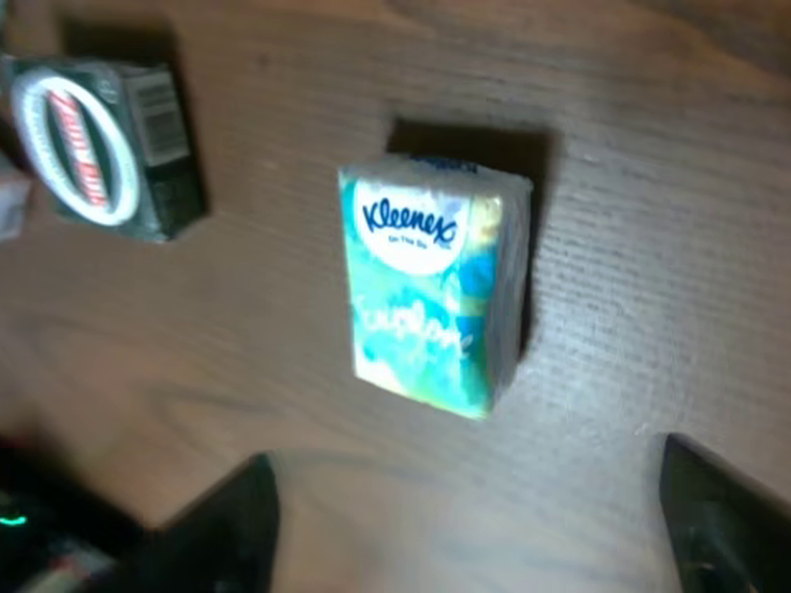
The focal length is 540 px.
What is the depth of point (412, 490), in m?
0.25
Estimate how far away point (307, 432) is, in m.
0.26
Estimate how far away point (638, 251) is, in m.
0.15
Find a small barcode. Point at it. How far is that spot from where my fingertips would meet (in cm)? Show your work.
Where the fingertips would meet: at (454, 490), depth ≈ 9.5 cm
Small barcode: at (160, 124), depth ≈ 19.1 cm
Ahead = object depth - fingertip depth = 19.1 - 9.5 = 9.6 cm
Right of the fingertips ≈ -10.5 cm
Down from the fingertips ≈ -9.6 cm
Distance = √(ahead² + right² + down²) = √(9.6² + (-10.5)² + (-9.6)²) = 17.2 cm
